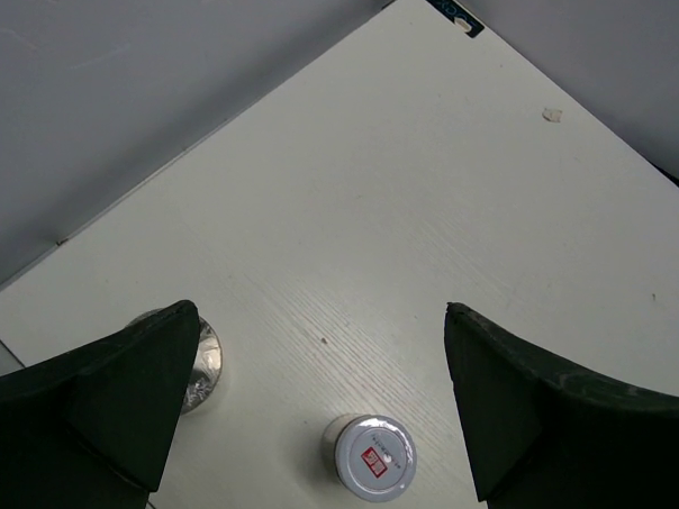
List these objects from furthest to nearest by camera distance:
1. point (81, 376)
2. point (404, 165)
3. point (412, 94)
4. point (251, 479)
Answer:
point (412, 94) → point (404, 165) → point (251, 479) → point (81, 376)

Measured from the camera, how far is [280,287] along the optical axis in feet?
1.49

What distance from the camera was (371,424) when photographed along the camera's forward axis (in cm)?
33.4

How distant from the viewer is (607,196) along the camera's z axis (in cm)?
57.1

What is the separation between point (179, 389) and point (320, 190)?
389 mm

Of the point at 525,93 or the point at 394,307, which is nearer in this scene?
the point at 394,307

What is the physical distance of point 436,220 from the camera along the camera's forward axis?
1.687 feet

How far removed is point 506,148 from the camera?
0.57m

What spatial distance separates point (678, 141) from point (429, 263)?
0.40 m

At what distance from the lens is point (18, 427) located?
65mm

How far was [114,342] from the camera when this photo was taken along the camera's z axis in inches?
4.00

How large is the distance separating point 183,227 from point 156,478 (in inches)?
14.66

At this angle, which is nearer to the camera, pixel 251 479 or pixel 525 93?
pixel 251 479

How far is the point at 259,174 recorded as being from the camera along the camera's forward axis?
494 mm

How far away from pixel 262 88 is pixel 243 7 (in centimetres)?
11.3

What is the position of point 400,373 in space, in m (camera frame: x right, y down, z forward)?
(0.062, 0.121, 0.447)

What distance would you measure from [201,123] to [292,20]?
16.5cm

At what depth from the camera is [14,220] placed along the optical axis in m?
0.40

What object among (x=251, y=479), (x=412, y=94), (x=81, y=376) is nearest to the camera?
(x=81, y=376)

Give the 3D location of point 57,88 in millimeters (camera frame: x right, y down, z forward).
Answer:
(-223, -131, 345)

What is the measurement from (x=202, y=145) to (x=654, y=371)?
0.57 metres

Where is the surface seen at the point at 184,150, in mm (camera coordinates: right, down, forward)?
(-178, -120, 506)
